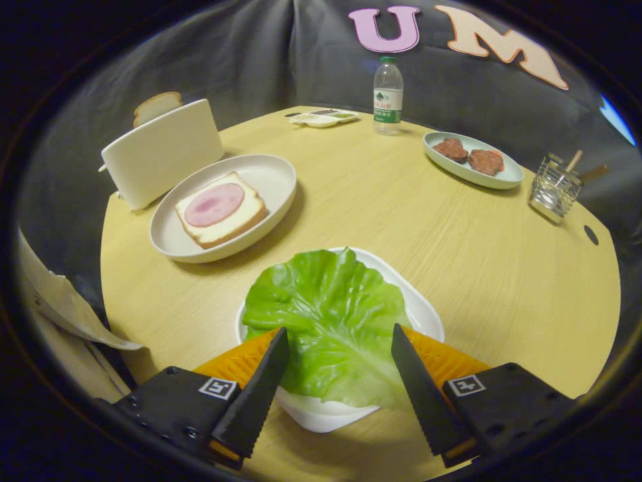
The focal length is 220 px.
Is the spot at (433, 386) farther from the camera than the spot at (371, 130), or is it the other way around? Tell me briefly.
The spot at (371, 130), I'd say.
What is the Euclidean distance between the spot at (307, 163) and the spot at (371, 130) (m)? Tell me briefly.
It's about 0.22 m.
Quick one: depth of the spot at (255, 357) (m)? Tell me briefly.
The camera is 0.10 m from the spot at (255, 357).
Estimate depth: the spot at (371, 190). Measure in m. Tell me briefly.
About 0.29 m.
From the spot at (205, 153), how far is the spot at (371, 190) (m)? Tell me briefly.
Looks like 0.32 m.
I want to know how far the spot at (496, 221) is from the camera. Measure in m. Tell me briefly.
It's roughly 0.22 m from the lens.
